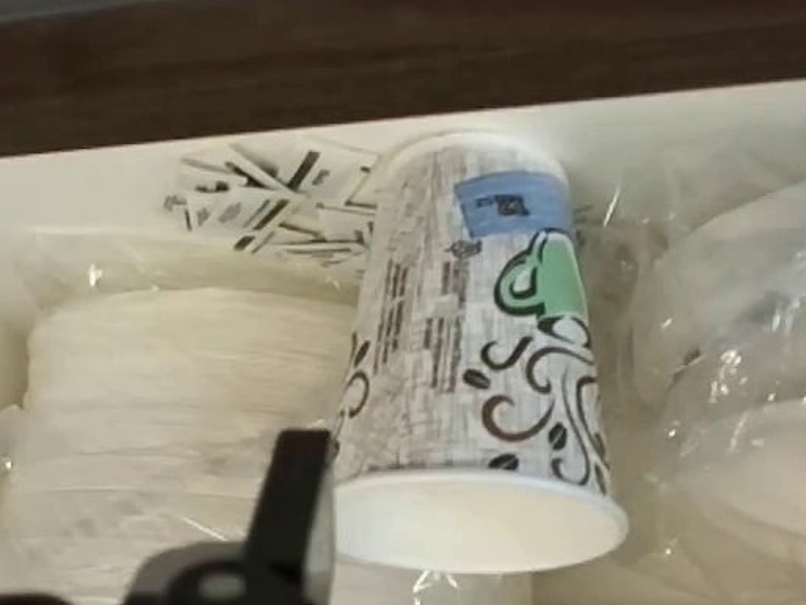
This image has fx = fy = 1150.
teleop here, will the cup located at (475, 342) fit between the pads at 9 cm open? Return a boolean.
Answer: True
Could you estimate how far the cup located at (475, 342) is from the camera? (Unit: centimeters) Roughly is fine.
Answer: From where the picture was taken, the cup located at (475, 342) is about 30 cm away.
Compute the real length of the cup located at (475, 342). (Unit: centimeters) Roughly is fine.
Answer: The real-world length of the cup located at (475, 342) comes to approximately 13 cm.
